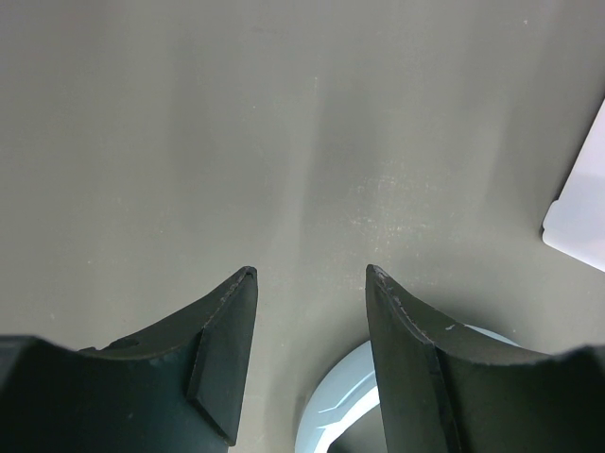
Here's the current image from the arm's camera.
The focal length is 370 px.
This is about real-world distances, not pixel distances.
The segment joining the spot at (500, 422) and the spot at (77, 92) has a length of 8.4 in.
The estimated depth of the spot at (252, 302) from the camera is 5.4 in.
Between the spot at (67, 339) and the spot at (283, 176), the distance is 6.3 in.
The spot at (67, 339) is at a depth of 8.5 in.
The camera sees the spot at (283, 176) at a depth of 8.1 in.
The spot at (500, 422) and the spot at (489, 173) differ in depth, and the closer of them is the spot at (500, 422).
